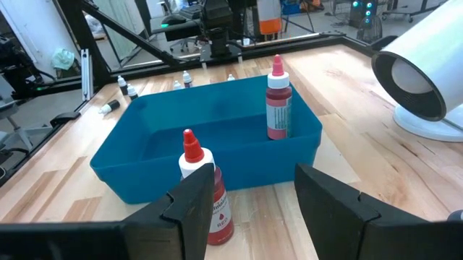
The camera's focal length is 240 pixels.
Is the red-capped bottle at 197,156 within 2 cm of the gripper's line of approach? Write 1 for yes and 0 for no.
0
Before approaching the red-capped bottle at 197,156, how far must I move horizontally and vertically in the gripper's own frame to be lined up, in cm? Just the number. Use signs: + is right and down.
[-3.5, 2.1]
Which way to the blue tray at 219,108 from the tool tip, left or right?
left
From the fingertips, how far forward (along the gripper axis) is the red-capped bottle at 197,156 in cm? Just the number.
5.7
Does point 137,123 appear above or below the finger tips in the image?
above
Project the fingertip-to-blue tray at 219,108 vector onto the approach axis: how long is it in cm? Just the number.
30.3
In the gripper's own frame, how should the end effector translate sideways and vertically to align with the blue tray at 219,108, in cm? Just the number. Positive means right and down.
[-3.1, 5.2]
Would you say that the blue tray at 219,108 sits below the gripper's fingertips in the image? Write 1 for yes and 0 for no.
0
